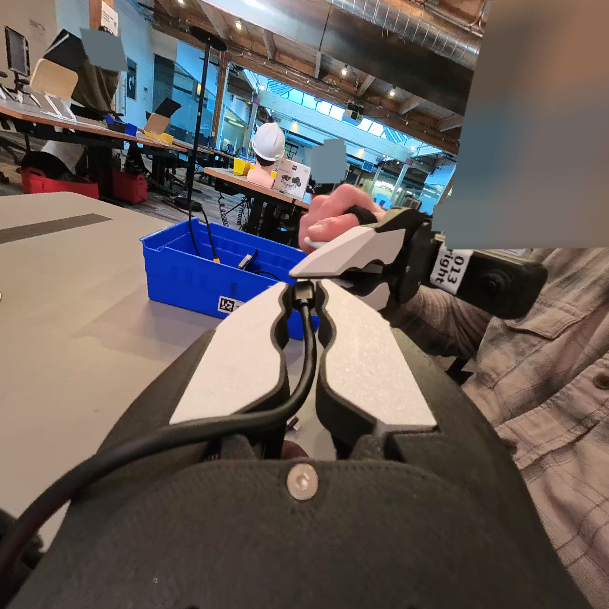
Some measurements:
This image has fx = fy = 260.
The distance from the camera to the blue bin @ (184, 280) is 15.6 in.
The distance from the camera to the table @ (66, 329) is 12.5 in.
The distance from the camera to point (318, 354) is 17.3 in.
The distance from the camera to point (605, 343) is 8.0 in.
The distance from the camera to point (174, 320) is 15.6 in.
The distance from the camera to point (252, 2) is 123.1 in.
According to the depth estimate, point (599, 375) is 7.8 in from the camera.
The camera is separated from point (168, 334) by 14.4 in.
